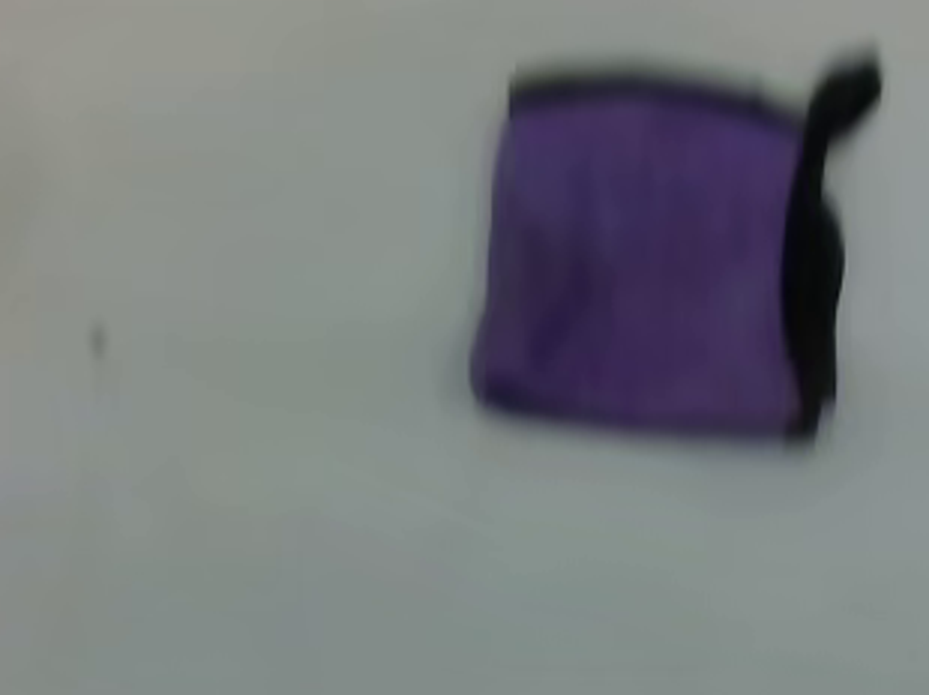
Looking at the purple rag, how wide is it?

roughly 10.9 cm

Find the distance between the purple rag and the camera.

The camera is 56.2 cm from the purple rag.

